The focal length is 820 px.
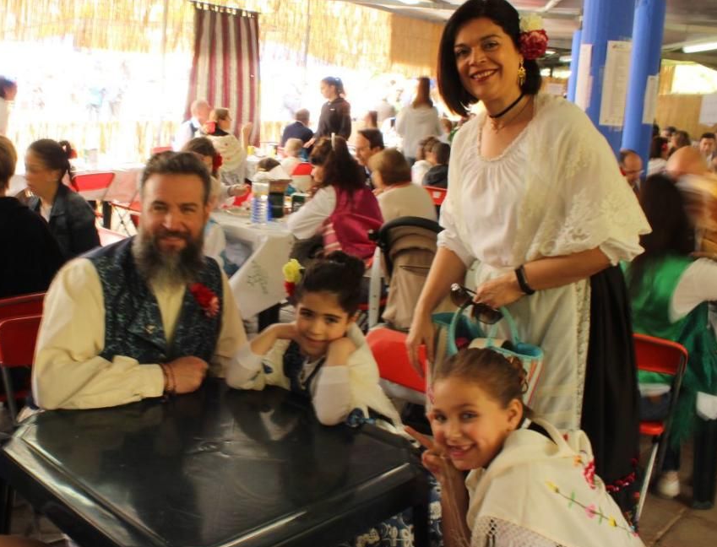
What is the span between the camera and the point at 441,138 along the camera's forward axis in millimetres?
9280

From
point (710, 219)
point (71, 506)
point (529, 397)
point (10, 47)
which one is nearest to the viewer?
point (71, 506)

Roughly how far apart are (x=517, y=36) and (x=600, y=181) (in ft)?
1.39

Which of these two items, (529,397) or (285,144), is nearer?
(529,397)

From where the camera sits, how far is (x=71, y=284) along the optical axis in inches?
78.7

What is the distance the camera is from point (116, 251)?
2.10 metres

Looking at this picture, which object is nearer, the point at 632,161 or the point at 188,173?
the point at 188,173

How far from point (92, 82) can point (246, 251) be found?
539cm

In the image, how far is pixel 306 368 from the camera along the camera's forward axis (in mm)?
2153

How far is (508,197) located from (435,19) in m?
15.3

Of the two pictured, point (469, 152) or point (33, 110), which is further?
point (33, 110)

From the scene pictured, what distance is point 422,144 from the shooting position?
25.9 ft

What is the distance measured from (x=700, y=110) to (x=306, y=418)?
17.2 meters

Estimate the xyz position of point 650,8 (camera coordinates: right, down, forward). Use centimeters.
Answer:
(263, -238, 737)

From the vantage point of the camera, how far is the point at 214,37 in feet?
34.5

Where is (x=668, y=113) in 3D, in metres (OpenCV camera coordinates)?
(6.83, -3.53, 18.10)

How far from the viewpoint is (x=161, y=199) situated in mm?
2123

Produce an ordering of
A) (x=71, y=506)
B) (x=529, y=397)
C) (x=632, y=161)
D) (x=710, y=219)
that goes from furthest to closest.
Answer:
(x=632, y=161) → (x=710, y=219) → (x=529, y=397) → (x=71, y=506)

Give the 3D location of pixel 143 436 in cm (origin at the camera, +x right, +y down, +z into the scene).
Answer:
(-45, 35, 173)

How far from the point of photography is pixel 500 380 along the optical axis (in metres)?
1.70

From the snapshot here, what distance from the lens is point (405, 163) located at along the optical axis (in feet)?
16.1

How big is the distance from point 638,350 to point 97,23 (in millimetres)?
7931

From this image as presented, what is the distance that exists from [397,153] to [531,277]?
119 inches
